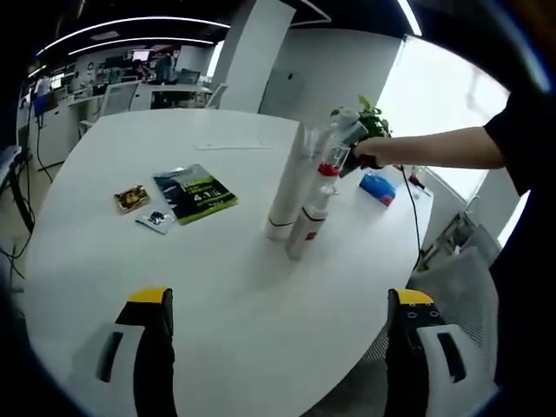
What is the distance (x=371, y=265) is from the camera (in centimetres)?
30.9

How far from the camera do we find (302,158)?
20.8 centimetres

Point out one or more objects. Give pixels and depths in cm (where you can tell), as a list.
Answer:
- blue box (375, 187): 56.9 cm
- pale tube (287, 187): 23.4 cm
- white table (174, 278): 18.2 cm
- green packet (195, 189): 31.6 cm
- red band (328, 169)
- small dark sachet (132, 199): 24.1 cm

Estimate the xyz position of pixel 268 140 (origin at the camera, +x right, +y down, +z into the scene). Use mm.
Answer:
(-50, -268, 691)

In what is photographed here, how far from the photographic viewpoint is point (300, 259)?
0.27m

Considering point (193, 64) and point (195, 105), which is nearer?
point (195, 105)

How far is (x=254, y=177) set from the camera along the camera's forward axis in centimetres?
42.2

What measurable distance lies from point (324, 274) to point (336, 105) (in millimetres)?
2889

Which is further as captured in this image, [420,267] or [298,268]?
[420,267]

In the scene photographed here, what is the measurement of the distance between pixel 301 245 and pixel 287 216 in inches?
1.80

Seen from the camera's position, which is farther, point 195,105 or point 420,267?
point 195,105

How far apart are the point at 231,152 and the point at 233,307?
427 millimetres

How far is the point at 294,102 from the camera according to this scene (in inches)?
117.94

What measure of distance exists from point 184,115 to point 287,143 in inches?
20.08

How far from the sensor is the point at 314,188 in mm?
256

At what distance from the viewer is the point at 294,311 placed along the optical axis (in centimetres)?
20.2

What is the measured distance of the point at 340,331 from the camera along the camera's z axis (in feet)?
0.63

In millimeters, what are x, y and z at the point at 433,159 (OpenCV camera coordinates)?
(292, -94, 252)
